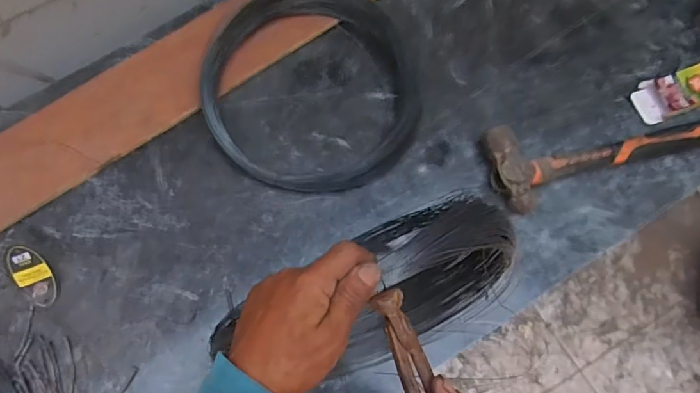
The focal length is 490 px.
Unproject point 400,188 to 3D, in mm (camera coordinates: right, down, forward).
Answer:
(61, -8, 664)

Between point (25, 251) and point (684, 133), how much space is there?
0.830 m

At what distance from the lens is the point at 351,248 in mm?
341

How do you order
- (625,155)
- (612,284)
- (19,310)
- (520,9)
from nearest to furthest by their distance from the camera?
(19,310) → (625,155) → (520,9) → (612,284)

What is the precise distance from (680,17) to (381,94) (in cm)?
44.5

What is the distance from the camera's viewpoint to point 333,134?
0.684m

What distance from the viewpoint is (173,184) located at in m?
0.640

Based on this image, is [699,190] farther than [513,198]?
Yes

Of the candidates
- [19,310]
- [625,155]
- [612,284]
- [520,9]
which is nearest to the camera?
[19,310]

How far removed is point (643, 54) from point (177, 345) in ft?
2.420

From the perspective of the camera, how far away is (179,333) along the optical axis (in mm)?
574

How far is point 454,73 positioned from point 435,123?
0.082 m

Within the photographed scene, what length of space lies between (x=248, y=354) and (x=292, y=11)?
55.2cm

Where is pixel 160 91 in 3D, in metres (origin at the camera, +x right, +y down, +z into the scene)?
(-0.266, -0.145, 0.665)

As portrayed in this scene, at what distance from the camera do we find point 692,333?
1.448 m

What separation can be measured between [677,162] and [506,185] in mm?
241

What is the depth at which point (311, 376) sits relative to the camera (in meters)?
0.299

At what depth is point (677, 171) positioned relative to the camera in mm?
711

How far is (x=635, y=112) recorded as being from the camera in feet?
2.414

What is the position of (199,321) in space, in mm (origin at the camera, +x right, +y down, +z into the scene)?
(-190, 157, 581)

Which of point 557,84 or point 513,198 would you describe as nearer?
point 513,198

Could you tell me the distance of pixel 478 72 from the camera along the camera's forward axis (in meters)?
0.736

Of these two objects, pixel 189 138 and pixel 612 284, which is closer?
pixel 189 138
